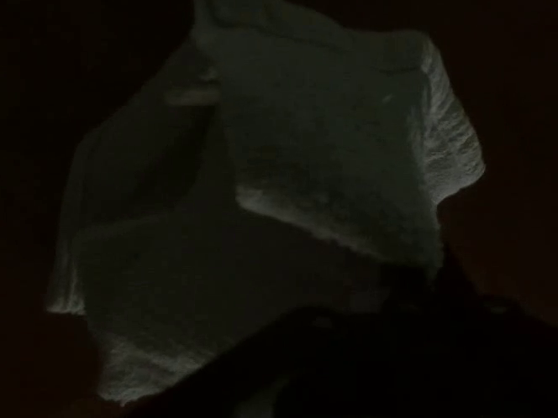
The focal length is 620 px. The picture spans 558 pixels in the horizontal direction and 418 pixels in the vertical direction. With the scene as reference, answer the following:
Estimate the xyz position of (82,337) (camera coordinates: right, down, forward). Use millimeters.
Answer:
(-103, 68, 330)

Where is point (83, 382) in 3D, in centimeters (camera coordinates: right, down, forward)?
(-10.5, 9.4, 34.1)

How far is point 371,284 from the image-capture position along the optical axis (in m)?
0.156

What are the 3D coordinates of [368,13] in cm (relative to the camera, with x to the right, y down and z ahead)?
(4.4, -9.6, 30.0)

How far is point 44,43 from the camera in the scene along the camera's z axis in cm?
27.0

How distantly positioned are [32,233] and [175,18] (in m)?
0.124

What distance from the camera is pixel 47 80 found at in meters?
0.276

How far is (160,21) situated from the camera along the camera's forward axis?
0.911ft

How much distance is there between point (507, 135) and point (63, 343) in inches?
10.58

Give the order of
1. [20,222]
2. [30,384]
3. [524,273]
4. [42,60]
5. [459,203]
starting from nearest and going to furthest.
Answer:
[42,60]
[20,222]
[30,384]
[459,203]
[524,273]

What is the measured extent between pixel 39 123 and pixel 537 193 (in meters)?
0.281

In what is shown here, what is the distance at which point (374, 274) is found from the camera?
0.509ft

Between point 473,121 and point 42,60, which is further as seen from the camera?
point 473,121

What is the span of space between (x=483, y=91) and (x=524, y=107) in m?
0.030

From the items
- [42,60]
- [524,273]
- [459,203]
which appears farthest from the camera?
[524,273]

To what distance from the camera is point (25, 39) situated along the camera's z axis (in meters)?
0.267

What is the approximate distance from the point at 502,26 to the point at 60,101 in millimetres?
226

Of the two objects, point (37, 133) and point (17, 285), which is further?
point (17, 285)

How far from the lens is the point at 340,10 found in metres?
0.295

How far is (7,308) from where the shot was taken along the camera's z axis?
31.4cm

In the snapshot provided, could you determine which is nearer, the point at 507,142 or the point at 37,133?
the point at 37,133

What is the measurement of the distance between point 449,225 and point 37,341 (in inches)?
9.28

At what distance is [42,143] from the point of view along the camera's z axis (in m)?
0.287
